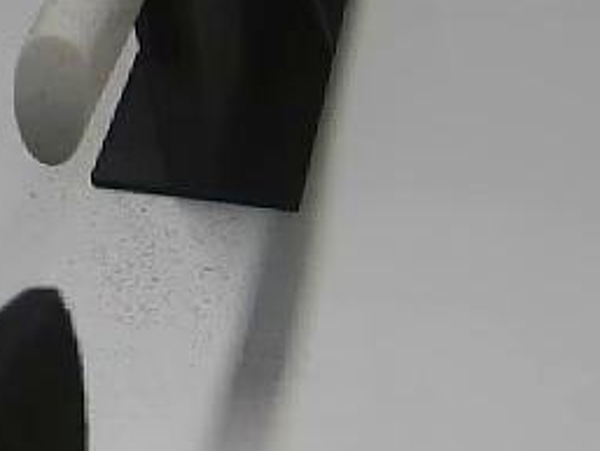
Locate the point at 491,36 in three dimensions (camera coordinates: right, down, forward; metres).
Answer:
(0.080, -0.080, 0.473)

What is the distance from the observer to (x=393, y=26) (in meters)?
0.48

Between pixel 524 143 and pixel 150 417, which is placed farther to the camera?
pixel 524 143

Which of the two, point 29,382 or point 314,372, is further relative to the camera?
point 314,372

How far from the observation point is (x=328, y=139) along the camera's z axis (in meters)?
0.45

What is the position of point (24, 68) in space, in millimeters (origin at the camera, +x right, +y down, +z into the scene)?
(-66, -38, 279)

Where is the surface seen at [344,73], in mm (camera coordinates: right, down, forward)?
(18, -62, 463)

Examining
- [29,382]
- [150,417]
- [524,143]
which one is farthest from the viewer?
[524,143]

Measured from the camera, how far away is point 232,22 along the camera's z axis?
15.93 inches

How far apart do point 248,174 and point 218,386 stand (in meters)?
0.09

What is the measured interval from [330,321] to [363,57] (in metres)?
0.12

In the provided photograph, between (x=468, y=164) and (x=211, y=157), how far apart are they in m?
0.10

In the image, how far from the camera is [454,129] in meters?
0.45

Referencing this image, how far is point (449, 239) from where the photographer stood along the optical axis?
1.370ft

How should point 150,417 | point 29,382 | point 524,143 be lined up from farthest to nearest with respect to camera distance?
point 524,143, point 150,417, point 29,382

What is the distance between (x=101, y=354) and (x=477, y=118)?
0.17m

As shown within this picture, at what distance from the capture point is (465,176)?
0.43 m

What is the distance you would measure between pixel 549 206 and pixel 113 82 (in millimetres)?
181

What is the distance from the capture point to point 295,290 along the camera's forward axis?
0.41 m

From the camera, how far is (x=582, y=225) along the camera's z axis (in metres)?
0.42

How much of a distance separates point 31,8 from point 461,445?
25.8 centimetres

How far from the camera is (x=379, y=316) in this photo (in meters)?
0.40
